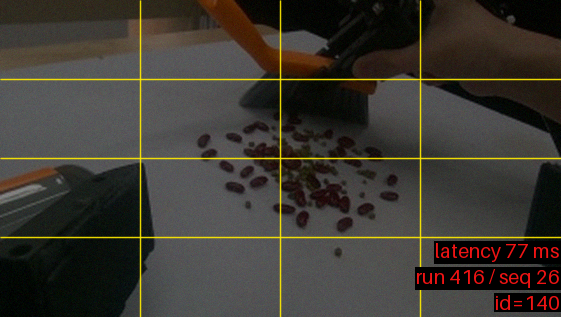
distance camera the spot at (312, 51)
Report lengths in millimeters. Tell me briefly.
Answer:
Close to 614 mm.
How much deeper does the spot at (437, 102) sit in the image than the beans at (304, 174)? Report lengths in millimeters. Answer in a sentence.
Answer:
That's about 220 mm.
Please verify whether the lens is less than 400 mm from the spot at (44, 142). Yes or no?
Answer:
Yes
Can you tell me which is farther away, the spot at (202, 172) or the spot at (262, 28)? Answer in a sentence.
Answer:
The spot at (262, 28) lies farther out.
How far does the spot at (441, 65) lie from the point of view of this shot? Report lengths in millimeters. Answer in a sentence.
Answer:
The spot at (441, 65) sits about 301 mm away.
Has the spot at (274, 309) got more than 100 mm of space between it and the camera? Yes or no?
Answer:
Yes
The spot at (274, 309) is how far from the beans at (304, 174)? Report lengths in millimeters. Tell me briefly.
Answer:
approx 135 mm
